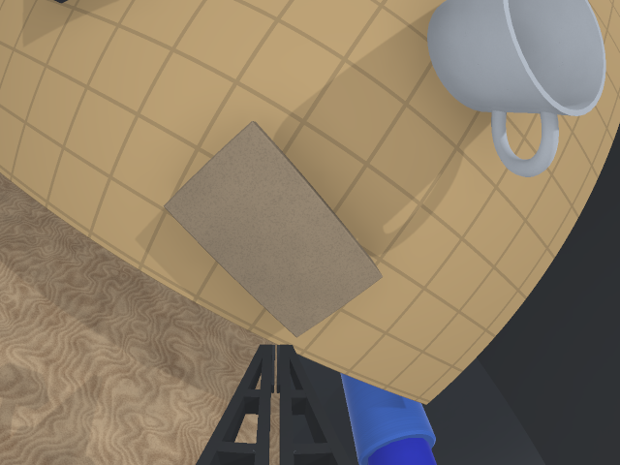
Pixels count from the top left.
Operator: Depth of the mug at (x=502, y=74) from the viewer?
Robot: 10.3 centimetres
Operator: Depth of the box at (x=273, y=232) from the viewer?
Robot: 17.0 centimetres
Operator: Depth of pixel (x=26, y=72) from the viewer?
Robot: 15.9 centimetres
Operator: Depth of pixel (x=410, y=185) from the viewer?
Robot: 18.5 centimetres
